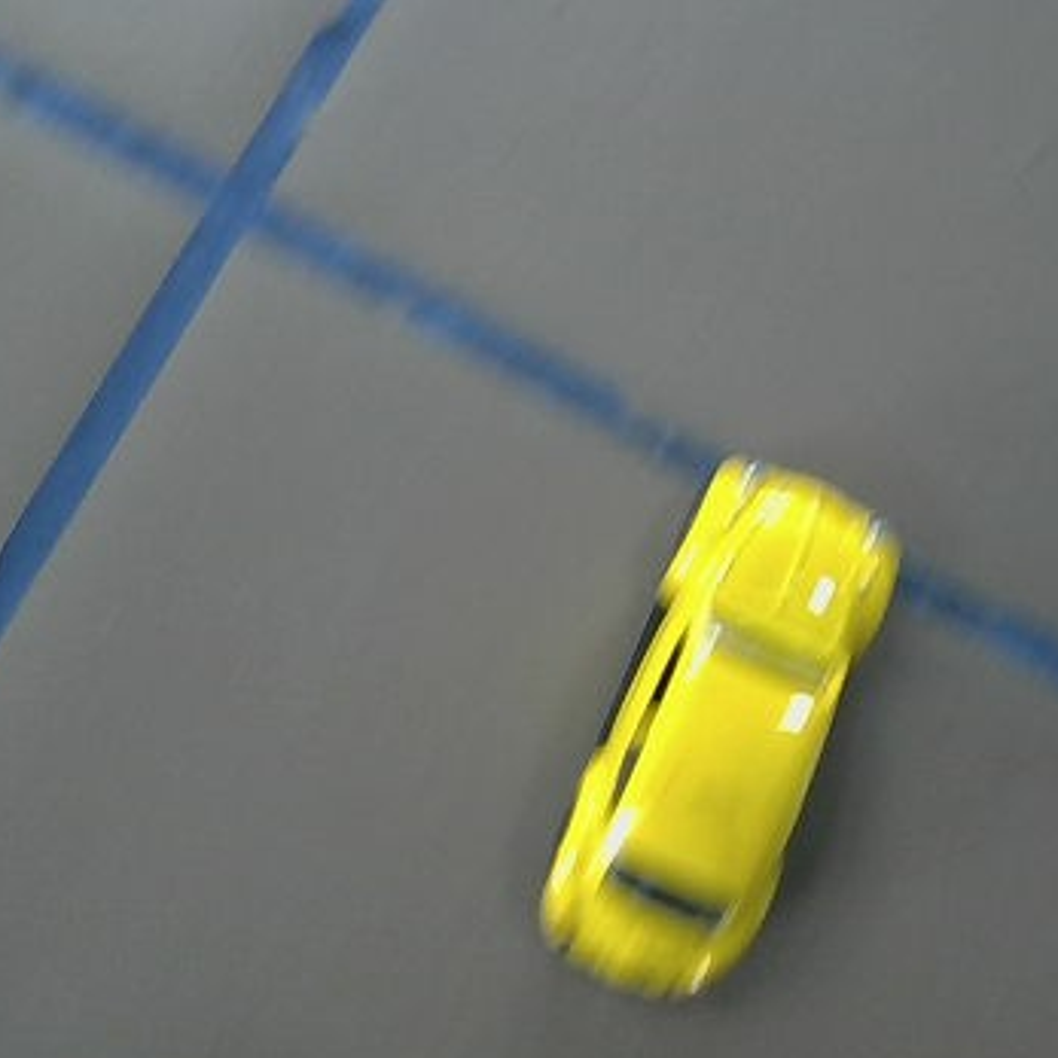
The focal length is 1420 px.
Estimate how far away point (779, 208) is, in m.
0.348
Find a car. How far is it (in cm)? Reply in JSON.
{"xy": [775, 589], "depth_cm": 30.2}
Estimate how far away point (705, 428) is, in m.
0.336
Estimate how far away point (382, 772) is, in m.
0.314
